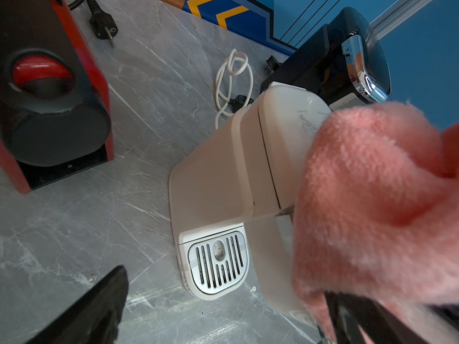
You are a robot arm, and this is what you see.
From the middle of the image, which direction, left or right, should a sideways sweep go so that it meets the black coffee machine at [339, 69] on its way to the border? right
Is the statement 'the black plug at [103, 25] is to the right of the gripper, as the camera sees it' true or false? false
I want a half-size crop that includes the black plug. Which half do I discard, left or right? right
